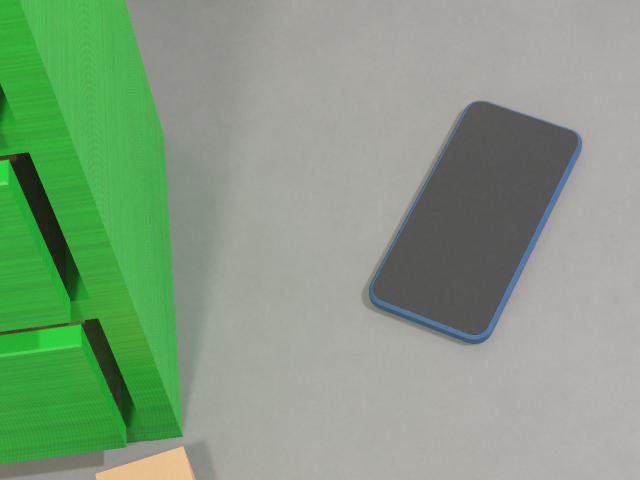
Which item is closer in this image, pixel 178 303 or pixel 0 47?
pixel 0 47

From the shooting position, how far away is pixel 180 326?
890 millimetres

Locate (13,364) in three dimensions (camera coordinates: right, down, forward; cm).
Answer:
(-14.3, 5.8, 74.5)

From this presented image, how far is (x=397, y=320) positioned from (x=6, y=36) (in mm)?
366

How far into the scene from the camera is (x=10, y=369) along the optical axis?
29.47 inches

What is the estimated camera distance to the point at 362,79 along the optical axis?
3.182ft

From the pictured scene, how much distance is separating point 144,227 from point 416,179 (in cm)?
18.9

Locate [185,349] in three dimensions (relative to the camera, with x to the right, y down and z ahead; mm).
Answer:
(-74, 60, 882)

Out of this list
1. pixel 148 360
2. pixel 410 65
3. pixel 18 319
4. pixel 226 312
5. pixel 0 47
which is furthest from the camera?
pixel 410 65

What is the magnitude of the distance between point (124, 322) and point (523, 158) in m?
0.284

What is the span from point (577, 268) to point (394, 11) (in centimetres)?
21.5

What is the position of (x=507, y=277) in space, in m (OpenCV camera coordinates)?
(0.103, 0.021, 0.879)

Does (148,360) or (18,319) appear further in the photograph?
(148,360)

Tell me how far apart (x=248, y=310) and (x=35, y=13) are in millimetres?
339

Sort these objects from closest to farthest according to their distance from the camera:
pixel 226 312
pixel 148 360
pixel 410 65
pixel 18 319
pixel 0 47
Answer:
pixel 0 47 < pixel 18 319 < pixel 148 360 < pixel 226 312 < pixel 410 65

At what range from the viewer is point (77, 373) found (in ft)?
2.489

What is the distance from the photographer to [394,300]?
2.878 ft

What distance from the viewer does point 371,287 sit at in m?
0.883

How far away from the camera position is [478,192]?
0.910m

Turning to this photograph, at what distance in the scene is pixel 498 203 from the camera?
90.5 cm

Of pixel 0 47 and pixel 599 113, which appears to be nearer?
pixel 0 47

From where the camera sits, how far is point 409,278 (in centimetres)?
88.4

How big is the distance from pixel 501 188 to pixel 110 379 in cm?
25.0
